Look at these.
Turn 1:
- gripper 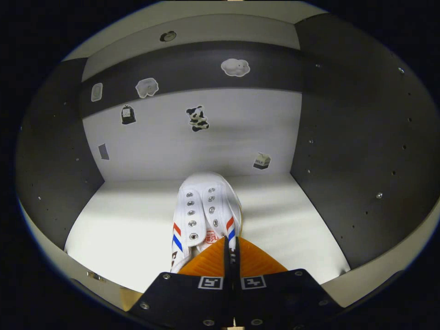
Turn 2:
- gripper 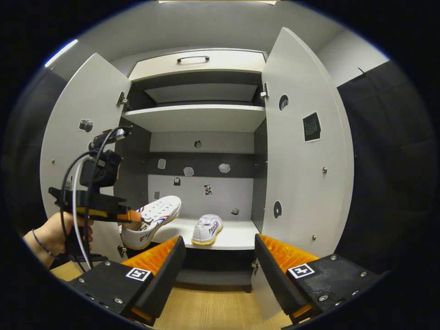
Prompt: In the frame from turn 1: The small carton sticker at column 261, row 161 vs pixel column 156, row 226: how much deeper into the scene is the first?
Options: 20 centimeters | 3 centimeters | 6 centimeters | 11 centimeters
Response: 11 centimeters

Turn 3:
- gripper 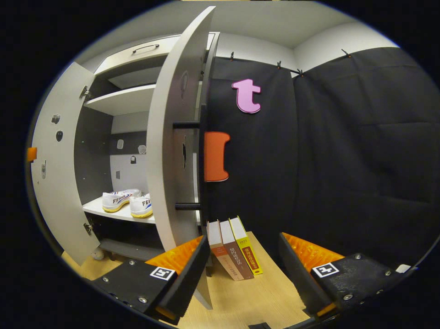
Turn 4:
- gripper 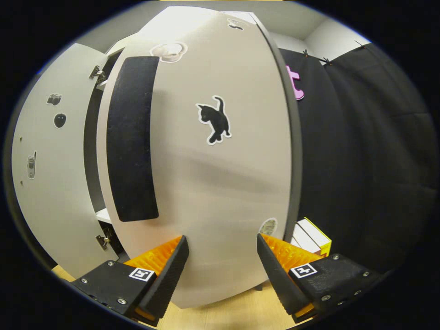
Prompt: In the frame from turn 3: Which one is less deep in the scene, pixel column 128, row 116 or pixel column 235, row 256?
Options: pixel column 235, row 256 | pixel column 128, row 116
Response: pixel column 235, row 256

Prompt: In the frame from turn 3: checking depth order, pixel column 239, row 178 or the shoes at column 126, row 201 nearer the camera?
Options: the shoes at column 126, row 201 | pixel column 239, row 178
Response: the shoes at column 126, row 201

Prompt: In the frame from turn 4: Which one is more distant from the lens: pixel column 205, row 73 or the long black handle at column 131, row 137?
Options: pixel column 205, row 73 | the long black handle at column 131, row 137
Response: pixel column 205, row 73

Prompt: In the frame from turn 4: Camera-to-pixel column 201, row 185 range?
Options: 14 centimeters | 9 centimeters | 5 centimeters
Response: 14 centimeters

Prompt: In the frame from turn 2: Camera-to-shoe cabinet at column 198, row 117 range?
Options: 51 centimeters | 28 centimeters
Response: 51 centimeters

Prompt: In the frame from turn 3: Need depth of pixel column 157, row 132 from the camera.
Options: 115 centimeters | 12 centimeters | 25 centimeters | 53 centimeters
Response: 12 centimeters

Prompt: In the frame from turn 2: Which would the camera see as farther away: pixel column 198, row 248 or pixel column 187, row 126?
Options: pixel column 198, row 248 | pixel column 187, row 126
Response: pixel column 187, row 126

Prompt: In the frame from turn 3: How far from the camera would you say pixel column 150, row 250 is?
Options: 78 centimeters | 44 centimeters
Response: 44 centimeters

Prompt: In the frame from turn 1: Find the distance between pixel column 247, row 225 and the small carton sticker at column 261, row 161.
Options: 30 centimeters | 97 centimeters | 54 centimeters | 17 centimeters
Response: 17 centimeters

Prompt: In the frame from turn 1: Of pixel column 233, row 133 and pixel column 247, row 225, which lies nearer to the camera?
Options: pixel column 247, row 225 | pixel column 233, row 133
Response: pixel column 247, row 225

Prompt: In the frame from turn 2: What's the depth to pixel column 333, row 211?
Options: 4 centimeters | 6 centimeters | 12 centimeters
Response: 12 centimeters

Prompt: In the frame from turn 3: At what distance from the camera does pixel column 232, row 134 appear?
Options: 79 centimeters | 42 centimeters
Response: 79 centimeters

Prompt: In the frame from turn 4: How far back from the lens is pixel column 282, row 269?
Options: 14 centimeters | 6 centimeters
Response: 6 centimeters

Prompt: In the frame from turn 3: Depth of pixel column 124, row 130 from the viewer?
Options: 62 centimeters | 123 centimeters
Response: 62 centimeters

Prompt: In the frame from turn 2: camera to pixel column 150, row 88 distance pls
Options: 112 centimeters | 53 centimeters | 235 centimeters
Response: 53 centimeters

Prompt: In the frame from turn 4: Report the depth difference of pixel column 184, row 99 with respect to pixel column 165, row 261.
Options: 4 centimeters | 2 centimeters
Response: 4 centimeters

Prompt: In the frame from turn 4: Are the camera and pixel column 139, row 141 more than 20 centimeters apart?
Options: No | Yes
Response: No

